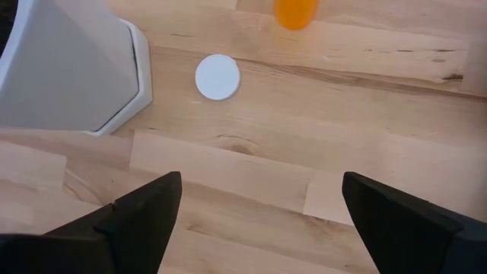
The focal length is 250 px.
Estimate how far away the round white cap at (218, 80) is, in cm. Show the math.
Real size ≈ 4.5 cm
Endpoints: (218, 55), (218, 100)
Apparent size = 100 - 55 = 45 px
Depth = focal length × real size / apparent size = 250 × 4.5 / 45 = 25.0 cm
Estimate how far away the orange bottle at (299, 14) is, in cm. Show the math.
Real size ≈ 3.4 cm
Endpoints: (276, 14), (313, 14)
Apparent size = 313 - 276 = 37 px
Depth = focal length × real size / apparent size = 250 × 3.4 / 37 = 23.0 cm
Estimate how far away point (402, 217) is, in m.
0.073
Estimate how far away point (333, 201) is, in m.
0.238
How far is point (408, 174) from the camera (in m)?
0.227
